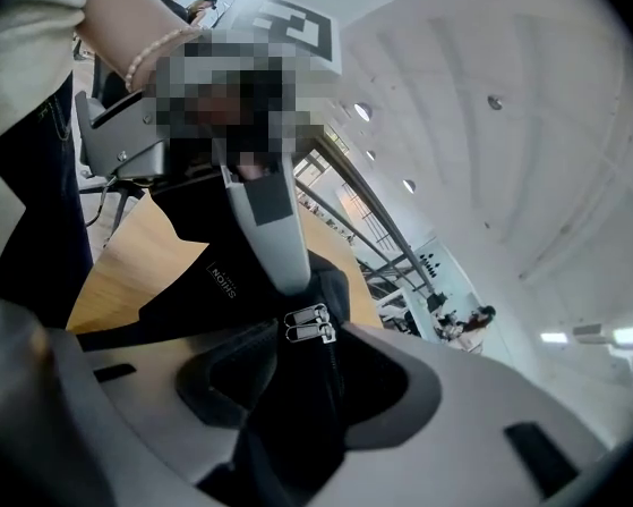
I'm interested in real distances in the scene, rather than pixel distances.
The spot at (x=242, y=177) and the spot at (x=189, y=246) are 20.5 centimeters apart.
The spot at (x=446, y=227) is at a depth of 517.3 centimeters.
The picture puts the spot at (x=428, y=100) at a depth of 245.5 centimeters.
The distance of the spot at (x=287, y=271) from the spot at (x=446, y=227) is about 686.5 centimeters.
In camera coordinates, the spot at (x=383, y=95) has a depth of 321.6 centimeters.
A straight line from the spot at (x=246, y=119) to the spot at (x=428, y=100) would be 461.5 centimeters long.
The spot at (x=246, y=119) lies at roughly 7.7 centimeters from the camera.
